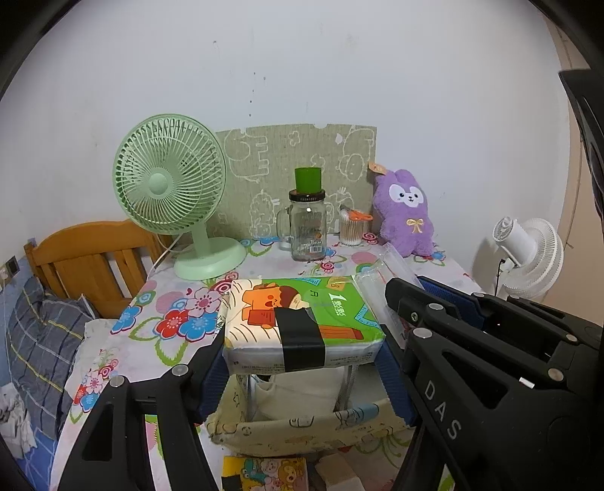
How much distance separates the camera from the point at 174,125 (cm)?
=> Around 26.6 cm.
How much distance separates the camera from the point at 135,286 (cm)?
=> Around 61.3 cm.
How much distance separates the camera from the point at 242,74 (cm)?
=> Around 39.1 cm.
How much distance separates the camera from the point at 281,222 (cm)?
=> Around 58.0 cm.
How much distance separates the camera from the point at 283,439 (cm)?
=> Around 11.6 cm.
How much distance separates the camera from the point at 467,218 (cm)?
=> Around 60.9 cm.
